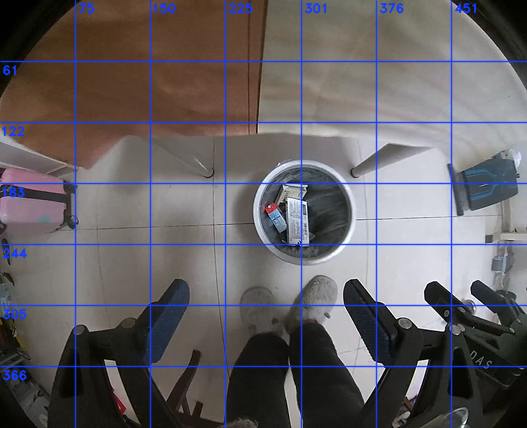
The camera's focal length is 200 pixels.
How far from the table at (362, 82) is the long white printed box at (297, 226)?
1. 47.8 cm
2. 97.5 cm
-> 1
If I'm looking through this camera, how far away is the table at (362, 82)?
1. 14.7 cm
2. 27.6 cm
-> 1
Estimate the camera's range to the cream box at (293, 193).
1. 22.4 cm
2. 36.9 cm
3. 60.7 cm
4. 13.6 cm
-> 3
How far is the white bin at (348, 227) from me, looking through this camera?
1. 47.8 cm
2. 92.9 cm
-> 1
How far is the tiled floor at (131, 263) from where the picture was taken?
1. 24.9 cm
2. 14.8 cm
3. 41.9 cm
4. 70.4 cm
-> 4
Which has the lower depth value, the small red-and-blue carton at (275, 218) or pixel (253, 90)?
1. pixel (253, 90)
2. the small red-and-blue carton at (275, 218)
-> 1
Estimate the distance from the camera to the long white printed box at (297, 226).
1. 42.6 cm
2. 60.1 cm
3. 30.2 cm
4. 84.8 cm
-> 2
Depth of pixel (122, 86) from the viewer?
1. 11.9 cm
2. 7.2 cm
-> 1
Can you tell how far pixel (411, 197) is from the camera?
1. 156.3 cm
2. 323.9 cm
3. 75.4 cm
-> 3
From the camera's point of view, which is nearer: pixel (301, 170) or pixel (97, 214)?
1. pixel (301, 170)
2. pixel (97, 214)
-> 1
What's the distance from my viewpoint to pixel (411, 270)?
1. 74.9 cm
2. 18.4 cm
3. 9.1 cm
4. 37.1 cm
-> 1
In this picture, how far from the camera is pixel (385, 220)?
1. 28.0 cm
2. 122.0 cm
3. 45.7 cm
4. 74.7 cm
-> 4
